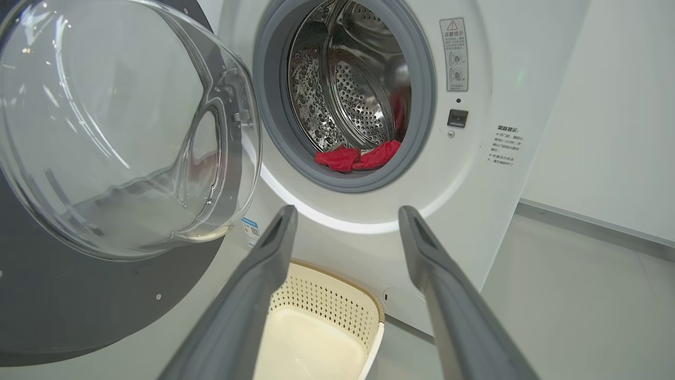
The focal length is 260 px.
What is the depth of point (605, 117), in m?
0.622
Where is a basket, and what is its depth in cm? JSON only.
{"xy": [324, 325], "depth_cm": 54.2}
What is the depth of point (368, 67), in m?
0.657
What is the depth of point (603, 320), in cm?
54.7
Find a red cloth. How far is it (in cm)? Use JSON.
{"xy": [338, 159], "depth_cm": 50.0}
